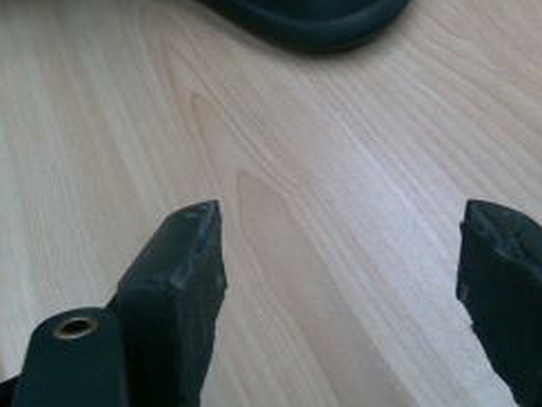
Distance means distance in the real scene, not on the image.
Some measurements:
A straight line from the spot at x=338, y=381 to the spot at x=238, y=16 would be 19.7 centimeters long.
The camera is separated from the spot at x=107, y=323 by 6.9 centimeters.
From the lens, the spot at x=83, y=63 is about 28.9 centimeters away.
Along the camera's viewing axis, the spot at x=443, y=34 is 24.1 centimeters out.
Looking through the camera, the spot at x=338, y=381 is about 16.8 centimeters away.
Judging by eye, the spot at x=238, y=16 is 26.7 centimeters from the camera.
